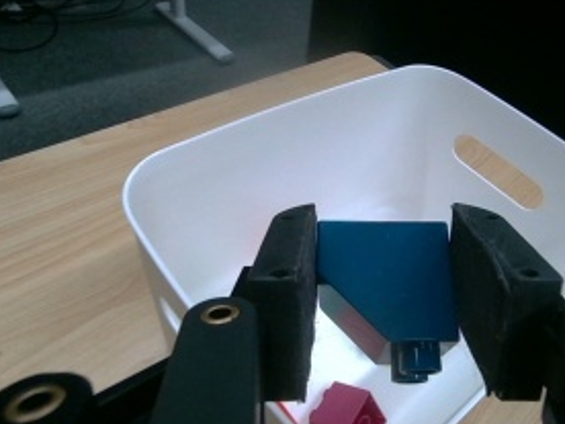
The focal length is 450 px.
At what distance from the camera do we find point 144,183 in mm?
223

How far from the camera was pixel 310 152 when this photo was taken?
309 millimetres

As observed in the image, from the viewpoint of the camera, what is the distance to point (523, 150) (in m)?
0.300

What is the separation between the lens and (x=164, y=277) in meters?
0.184

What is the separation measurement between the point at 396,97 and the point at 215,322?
29.4 centimetres

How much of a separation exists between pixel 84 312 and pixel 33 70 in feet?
5.073

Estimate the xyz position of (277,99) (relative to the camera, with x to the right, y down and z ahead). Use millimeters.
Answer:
(-4, -133, 530)

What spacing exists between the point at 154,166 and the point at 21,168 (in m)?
0.246

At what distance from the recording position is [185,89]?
1.639m

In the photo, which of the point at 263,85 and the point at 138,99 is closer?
the point at 263,85

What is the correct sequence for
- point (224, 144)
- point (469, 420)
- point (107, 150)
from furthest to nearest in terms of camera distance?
1. point (107, 150)
2. point (469, 420)
3. point (224, 144)

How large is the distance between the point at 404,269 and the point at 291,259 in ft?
0.119

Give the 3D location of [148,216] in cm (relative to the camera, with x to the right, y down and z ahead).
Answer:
(-6.6, 0.2, 23.5)

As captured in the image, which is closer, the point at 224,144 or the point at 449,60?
the point at 224,144

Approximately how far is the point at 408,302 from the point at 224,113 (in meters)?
0.433

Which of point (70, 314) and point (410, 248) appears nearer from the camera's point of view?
point (410, 248)

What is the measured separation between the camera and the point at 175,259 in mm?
276

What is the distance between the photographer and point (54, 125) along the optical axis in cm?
142.7

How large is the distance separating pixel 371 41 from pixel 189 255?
1.153 metres

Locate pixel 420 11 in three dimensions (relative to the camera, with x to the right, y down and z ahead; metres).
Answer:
(0.346, -0.503, 1.079)

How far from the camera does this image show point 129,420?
0.068 metres

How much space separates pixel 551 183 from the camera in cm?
29.0

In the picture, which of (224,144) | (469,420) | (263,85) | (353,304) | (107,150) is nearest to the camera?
(353,304)
